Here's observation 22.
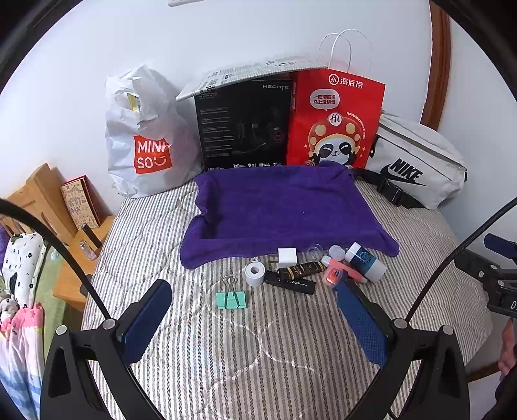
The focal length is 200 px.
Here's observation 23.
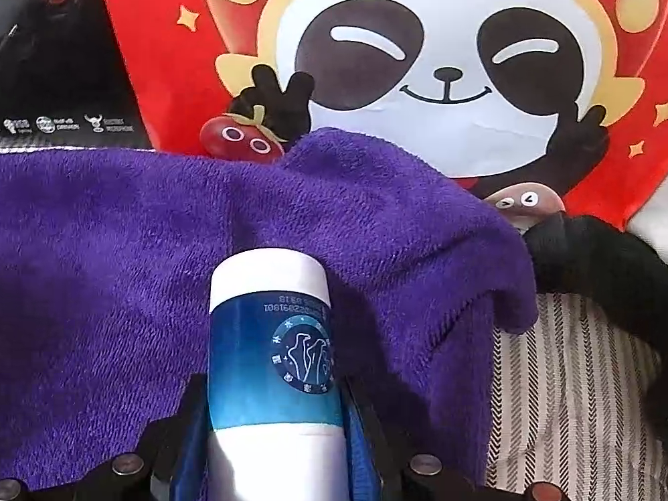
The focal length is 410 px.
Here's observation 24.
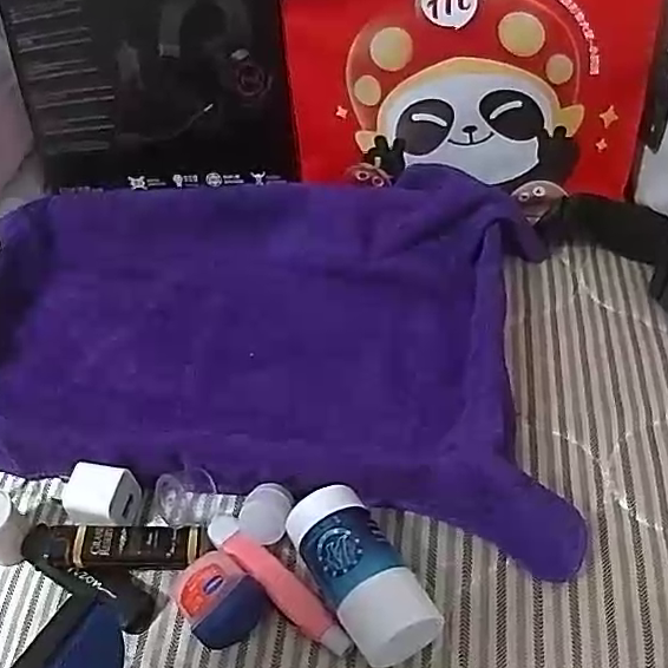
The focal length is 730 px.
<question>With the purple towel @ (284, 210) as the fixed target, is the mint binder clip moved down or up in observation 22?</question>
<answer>up</answer>
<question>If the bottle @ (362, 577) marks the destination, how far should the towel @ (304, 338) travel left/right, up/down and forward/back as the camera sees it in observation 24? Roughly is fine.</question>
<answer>2 inches right, 4 inches down and 5 inches back</answer>
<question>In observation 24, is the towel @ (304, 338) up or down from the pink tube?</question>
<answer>up</answer>
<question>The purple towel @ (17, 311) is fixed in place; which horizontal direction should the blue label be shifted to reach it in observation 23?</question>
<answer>left</answer>
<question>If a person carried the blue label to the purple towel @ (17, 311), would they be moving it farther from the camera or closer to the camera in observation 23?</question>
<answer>farther</answer>
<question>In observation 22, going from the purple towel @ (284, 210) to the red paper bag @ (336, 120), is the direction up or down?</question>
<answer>up</answer>
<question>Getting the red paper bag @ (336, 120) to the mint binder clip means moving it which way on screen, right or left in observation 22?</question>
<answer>left</answer>
